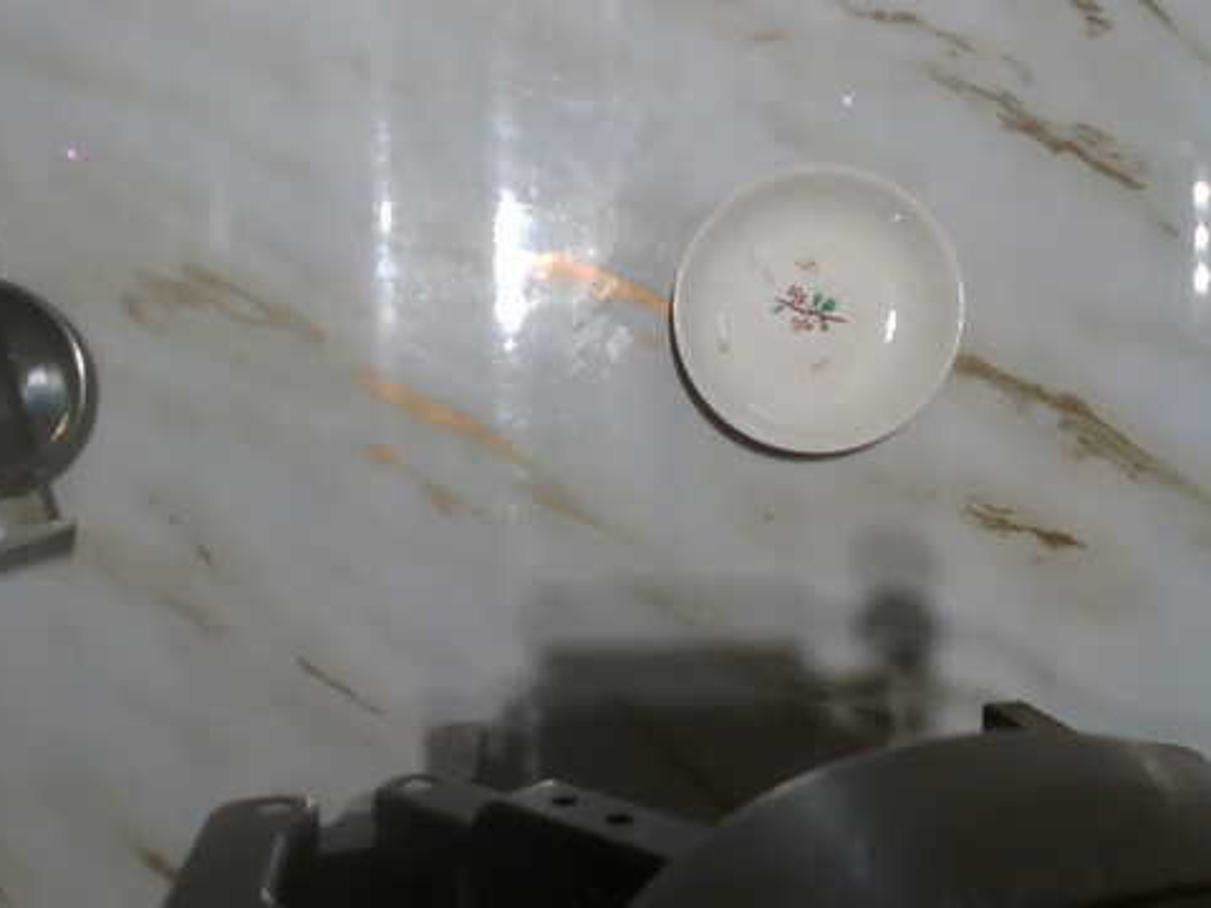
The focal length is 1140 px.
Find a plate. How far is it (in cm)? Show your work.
Location: (818, 286)
Opposite edges: (674, 310), (962, 310)
Size in the image = 962 − 674 = 288 px
Physical size ≈ 10.2 cm
Depth = focal length × physical size ÷ size in the image = 1140 × 10.2 ÷ 288 = 40.4 cm
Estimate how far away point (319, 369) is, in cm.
42.6
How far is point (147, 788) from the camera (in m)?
0.429
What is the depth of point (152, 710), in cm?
42.9
